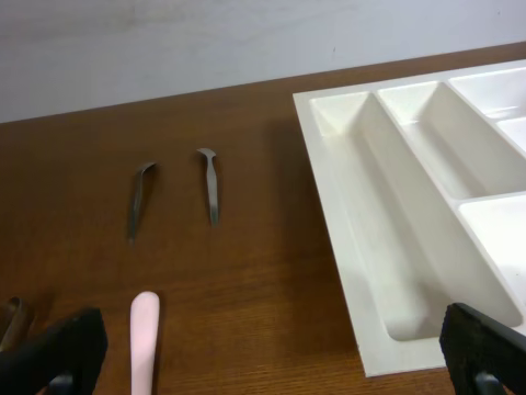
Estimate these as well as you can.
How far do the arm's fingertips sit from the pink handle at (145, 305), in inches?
The fingertips are 8.3 inches from the pink handle at (145, 305).
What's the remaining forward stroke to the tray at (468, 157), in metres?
0.268 metres more.
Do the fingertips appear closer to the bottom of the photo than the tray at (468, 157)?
Yes.
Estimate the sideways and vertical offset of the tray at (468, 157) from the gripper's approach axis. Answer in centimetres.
The sideways and vertical offset from the gripper's axis to the tray at (468, 157) is 19.4 centimetres to the right and 4.8 centimetres down.
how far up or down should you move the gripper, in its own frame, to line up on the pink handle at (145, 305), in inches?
In the gripper's own frame, the vertical correction needed to align with the pink handle at (145, 305) is 4.8 inches down.
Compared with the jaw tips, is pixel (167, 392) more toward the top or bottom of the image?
Pixel (167, 392) is closer to the bottom edge than the jaw tips.
